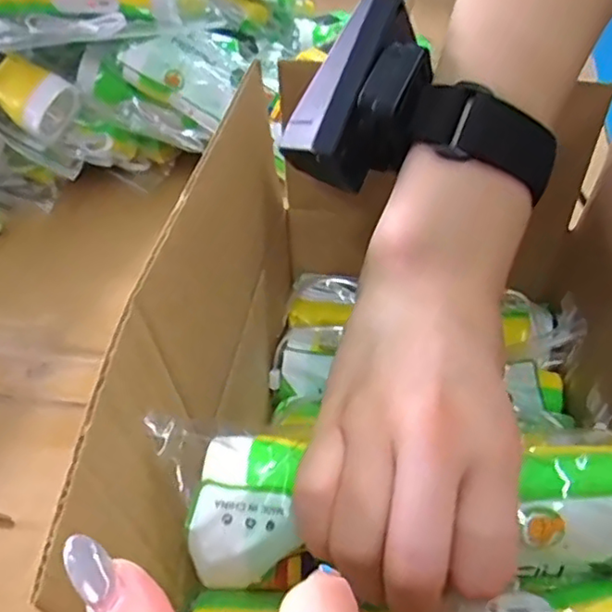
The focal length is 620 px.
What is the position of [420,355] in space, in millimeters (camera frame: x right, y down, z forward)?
(38, 17, 197)

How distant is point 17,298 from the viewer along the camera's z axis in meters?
0.509

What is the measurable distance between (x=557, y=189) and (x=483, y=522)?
23.3 centimetres

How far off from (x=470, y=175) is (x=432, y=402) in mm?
90

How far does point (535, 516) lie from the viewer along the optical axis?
0.189 m

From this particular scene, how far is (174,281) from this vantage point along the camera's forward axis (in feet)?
0.734

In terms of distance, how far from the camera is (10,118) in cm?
55.4

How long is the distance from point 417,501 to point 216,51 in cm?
49.4

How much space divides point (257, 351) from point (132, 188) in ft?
1.061

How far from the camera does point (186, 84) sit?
1.852 feet

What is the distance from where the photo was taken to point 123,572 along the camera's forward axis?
127 millimetres

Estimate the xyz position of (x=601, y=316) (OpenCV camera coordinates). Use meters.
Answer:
(0.159, 0.005, 0.313)

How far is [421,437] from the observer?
0.176 meters

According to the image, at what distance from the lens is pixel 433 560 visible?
15.8cm

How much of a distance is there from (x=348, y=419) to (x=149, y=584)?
88mm

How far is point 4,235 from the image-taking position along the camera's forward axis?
0.560 meters

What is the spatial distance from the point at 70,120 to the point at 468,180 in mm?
453

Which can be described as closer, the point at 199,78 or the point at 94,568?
the point at 94,568

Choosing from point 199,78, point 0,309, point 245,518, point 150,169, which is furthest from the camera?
point 150,169

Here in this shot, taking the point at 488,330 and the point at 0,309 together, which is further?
the point at 0,309

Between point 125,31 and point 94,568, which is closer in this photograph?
point 94,568

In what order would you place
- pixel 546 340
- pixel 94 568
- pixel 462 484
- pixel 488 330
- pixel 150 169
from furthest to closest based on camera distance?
pixel 150 169 → pixel 546 340 → pixel 488 330 → pixel 462 484 → pixel 94 568

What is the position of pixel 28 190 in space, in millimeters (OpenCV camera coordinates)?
(-240, -98, 600)
